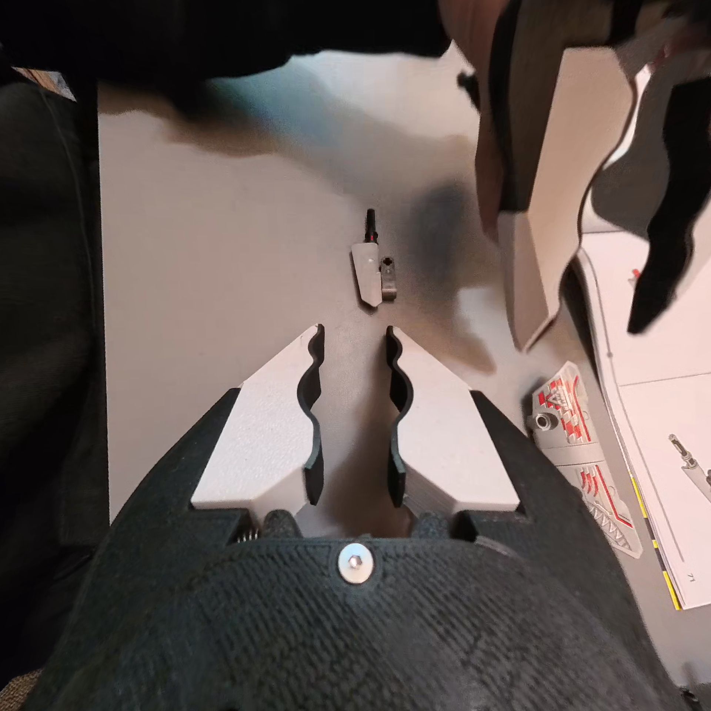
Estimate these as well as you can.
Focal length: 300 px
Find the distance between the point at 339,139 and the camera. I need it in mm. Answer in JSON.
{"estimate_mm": 193}
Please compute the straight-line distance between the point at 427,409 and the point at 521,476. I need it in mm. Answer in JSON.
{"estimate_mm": 27}
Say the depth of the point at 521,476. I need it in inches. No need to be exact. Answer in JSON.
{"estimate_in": 3}
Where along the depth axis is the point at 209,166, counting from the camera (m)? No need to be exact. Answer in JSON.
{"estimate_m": 0.18}
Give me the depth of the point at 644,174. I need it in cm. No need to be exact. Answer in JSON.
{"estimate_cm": 12}
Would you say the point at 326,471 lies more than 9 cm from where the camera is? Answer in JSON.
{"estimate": true}
